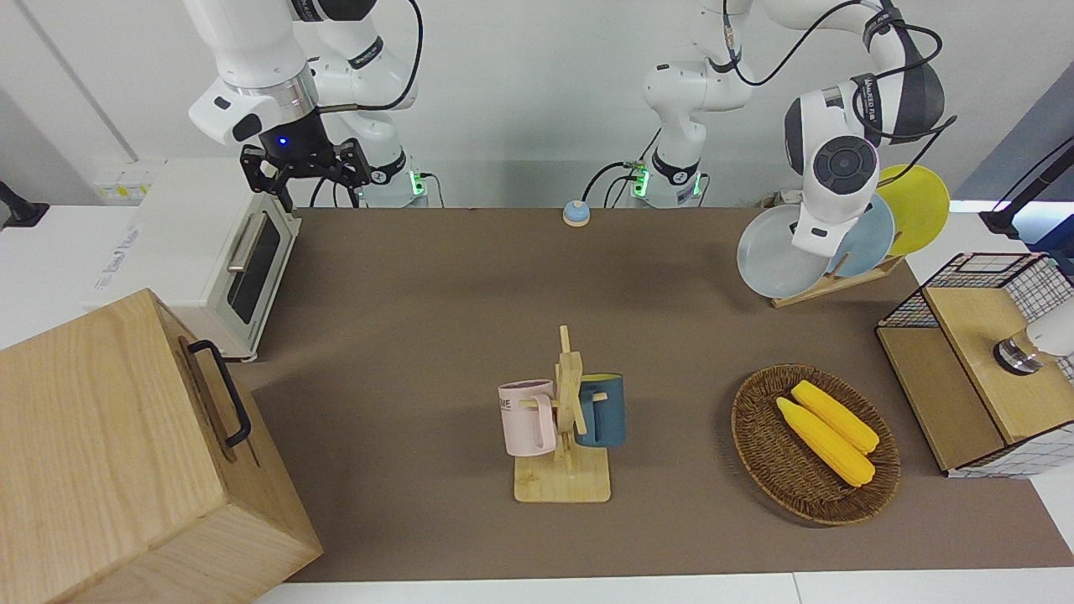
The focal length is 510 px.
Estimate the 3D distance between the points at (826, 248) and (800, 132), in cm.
18.6
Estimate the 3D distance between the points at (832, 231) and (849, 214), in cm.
4.1
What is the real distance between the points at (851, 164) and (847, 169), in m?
0.008
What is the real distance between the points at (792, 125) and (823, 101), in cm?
4.5
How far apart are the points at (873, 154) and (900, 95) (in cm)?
9.3
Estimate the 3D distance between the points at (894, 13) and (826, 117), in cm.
16.9
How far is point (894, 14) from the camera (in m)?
0.683
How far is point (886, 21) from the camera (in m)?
0.685
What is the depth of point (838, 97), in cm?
68.0
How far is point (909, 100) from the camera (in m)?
0.644
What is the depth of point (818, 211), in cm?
75.1
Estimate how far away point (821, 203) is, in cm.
69.2
